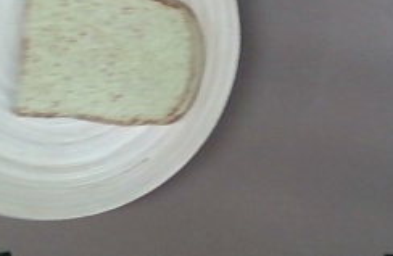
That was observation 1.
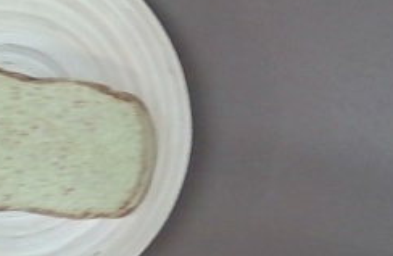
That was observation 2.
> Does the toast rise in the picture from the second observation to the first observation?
yes
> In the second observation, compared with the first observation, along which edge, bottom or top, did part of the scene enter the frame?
top
